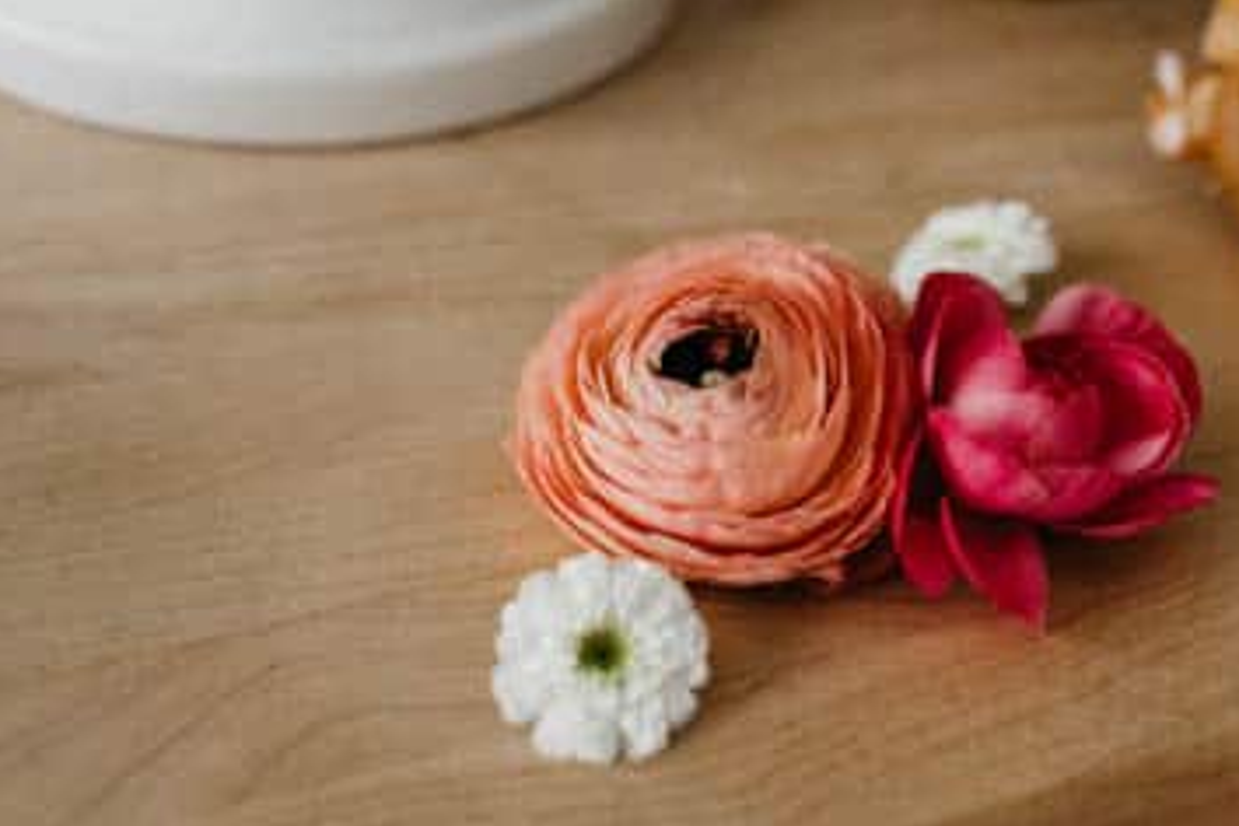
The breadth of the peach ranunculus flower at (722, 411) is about 47 mm.
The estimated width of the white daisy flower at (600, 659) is 25 mm.
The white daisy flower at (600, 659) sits 366 mm from the camera.
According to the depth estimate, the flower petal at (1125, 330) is 398 mm from the camera.
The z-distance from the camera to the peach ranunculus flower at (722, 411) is 372 mm.
